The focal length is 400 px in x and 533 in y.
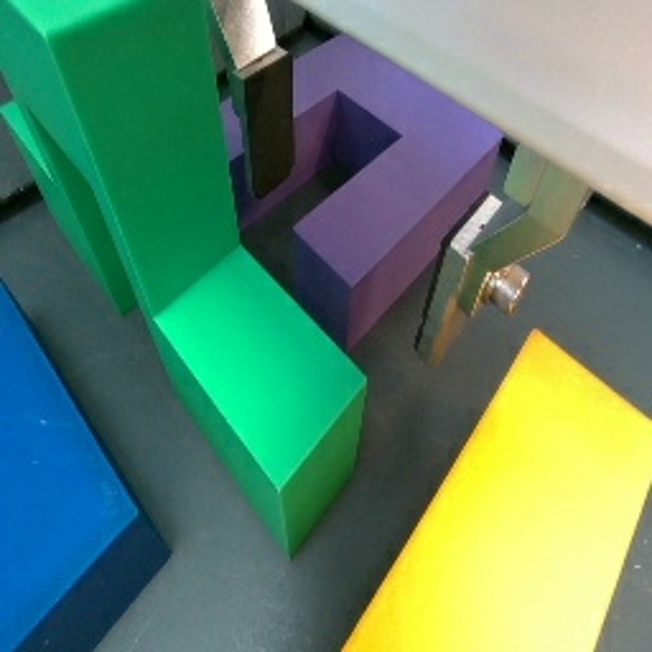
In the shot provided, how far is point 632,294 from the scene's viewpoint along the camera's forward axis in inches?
6.81

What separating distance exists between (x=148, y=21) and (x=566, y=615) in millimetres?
121

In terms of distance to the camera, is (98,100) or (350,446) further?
(350,446)

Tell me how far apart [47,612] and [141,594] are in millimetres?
32

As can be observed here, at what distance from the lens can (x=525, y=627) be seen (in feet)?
0.266

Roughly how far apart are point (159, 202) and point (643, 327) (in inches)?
7.42

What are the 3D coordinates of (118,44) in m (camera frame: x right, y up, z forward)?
(-0.036, 0.038, 0.071)

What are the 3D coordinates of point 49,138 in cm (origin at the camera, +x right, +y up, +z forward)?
(-7.9, 4.2, 11.6)

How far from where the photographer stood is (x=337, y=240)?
14.2 centimetres

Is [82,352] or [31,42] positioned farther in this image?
[82,352]

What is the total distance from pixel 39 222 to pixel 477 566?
21.0cm

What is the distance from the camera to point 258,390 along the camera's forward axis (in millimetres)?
97

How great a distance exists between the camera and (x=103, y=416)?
0.466 feet

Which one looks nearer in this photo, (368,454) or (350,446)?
(350,446)

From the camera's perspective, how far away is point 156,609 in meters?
0.115

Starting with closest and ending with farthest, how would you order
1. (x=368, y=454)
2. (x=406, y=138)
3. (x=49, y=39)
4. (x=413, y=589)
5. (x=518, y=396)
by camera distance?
(x=49, y=39)
(x=413, y=589)
(x=518, y=396)
(x=368, y=454)
(x=406, y=138)

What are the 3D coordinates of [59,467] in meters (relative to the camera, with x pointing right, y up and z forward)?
(-0.067, -0.027, 0.102)

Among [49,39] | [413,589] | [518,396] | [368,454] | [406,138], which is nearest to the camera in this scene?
[49,39]

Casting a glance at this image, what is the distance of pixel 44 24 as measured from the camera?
6.3 centimetres

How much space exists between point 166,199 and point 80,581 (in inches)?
2.75

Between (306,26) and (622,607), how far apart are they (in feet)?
0.953

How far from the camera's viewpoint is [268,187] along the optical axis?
0.612ft

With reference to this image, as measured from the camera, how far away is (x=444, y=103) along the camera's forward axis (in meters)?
0.185
